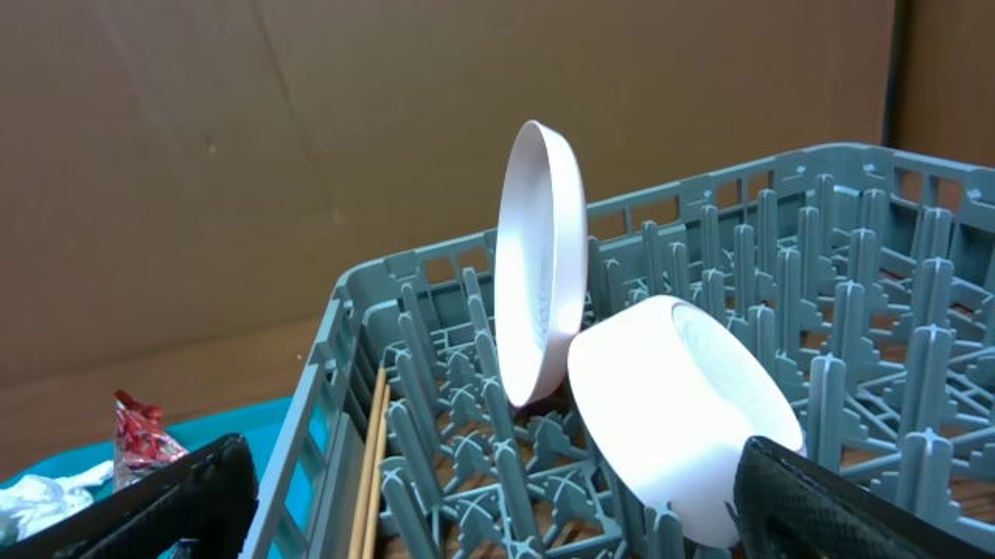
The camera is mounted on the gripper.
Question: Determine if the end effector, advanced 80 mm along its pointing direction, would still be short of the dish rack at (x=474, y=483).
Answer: Yes

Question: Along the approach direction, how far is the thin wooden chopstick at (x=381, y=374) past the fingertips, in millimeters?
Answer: About 286 mm

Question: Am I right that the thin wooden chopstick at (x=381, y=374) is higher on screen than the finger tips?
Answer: Yes

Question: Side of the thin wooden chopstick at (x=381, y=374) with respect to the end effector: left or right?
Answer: Left

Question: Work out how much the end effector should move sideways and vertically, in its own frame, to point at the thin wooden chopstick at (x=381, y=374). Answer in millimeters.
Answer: Left: 97 mm, down: 184 mm

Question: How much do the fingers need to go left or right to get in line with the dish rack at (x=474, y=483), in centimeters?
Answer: Left: 1.3 cm

